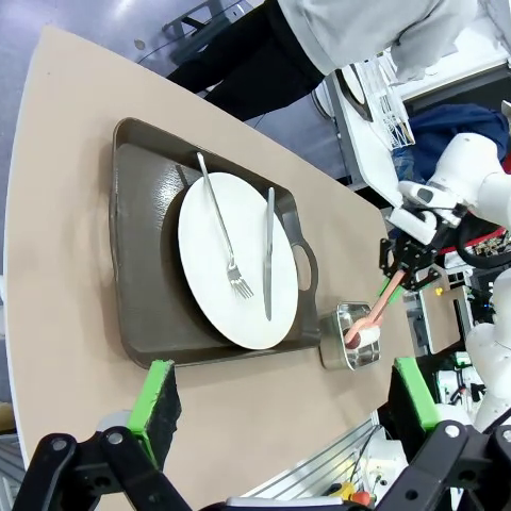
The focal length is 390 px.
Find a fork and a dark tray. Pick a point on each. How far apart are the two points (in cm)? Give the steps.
Fork: at (241, 286), depth ~ 52.4 cm
Dark tray: at (163, 322), depth ~ 41.1 cm
Gap in the image plane ~ 8.3 cm
Depth gap = 52.4 - 41.1 = 11.3 cm
Total distance = sqrt(gap in the image plane**2 + depth gap**2) = sqrt(8.3**2 + 11.3**2) = 14.0 cm
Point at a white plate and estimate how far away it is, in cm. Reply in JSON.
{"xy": [235, 316], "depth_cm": 50.1}
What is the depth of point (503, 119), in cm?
177.8
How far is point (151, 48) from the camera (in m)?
1.797
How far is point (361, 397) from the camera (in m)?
0.781
